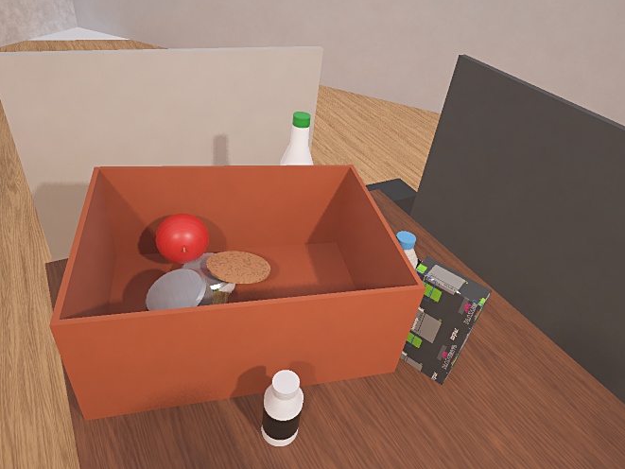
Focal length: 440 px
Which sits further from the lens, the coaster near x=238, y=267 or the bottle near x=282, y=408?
The coaster, it's more distant.
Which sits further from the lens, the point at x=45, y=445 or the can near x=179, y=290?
The point at x=45, y=445, it's more distant.
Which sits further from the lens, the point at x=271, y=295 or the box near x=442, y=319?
The point at x=271, y=295, it's more distant.
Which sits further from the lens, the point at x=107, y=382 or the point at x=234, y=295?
The point at x=234, y=295, it's more distant.
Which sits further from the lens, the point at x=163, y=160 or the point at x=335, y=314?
The point at x=163, y=160, it's more distant.
